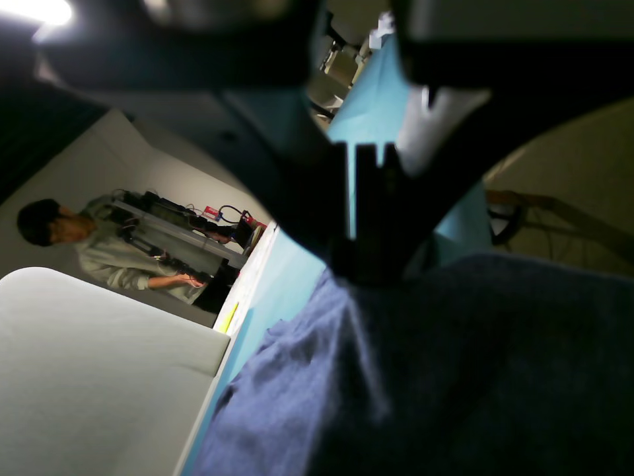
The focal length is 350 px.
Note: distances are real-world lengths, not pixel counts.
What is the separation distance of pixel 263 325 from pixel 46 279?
1.672ft

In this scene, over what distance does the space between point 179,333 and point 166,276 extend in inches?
43.03

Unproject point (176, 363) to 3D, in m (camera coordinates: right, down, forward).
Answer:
(-0.306, 0.275, 0.821)

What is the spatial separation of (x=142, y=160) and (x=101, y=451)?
11.647 feet

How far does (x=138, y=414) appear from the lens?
2.451 ft

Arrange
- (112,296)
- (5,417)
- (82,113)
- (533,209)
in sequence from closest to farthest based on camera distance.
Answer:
(5,417), (112,296), (533,209), (82,113)

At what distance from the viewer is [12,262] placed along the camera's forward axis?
9.580 ft

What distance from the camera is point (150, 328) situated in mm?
830

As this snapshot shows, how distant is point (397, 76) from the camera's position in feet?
1.66

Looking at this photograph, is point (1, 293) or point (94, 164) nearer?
point (1, 293)

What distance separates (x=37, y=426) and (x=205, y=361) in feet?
0.97

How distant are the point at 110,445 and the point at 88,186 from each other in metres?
3.28

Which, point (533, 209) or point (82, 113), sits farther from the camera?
point (82, 113)

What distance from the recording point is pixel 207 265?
1.87m

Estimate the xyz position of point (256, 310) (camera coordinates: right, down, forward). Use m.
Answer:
(-0.117, 0.141, 0.702)

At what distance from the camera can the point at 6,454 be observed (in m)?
0.63

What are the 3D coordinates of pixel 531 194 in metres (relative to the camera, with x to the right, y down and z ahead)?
(0.738, -0.152, 1.147)

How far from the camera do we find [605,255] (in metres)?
0.82

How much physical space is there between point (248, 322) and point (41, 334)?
1.254 feet

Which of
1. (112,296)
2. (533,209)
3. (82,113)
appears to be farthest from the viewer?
(82,113)

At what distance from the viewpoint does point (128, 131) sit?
382.8 cm

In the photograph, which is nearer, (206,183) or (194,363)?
(194,363)

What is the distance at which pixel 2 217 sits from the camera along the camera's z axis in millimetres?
3025
